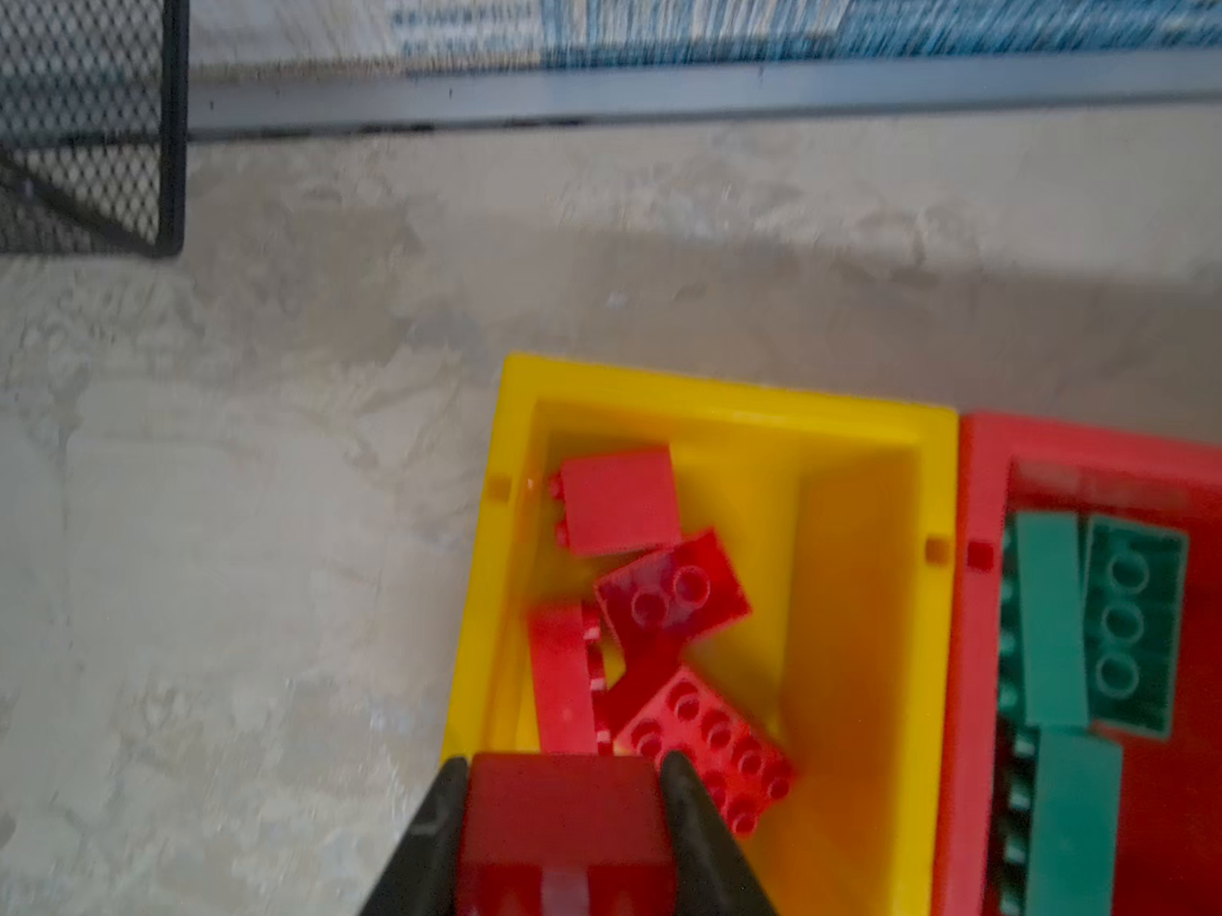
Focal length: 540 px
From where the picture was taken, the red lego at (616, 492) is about 18.6 centimeters away.
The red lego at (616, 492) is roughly 3.8 centimeters across.
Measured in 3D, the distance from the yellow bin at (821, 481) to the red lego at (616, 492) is 7.5 centimeters.
